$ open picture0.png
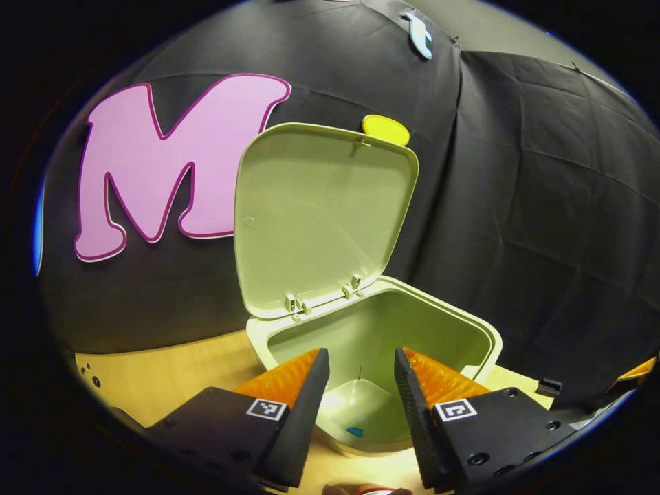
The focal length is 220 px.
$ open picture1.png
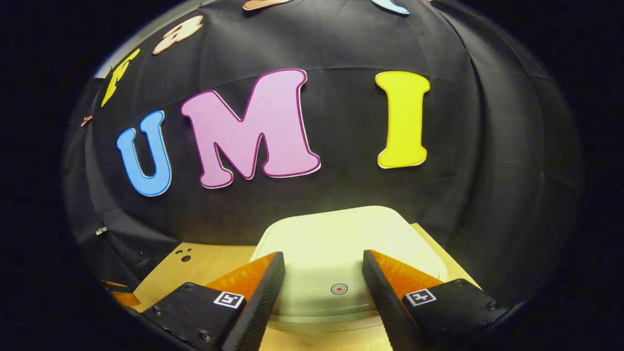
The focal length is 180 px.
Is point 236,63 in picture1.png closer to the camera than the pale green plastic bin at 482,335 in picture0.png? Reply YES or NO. NO
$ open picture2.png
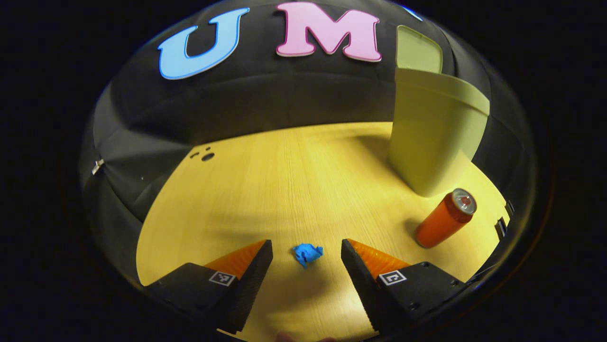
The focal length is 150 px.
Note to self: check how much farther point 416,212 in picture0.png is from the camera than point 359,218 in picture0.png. 44.2 cm
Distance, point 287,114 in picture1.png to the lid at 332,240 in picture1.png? 32.1 cm
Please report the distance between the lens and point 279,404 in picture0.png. 6.8 cm
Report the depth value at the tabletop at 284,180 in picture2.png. 32.8 cm
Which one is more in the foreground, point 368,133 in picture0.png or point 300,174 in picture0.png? Point 300,174 in picture0.png
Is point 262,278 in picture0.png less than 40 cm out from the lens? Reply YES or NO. YES
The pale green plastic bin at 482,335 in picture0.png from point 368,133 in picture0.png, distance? 44.1 cm
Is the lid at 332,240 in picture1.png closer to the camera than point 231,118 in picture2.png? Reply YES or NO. YES
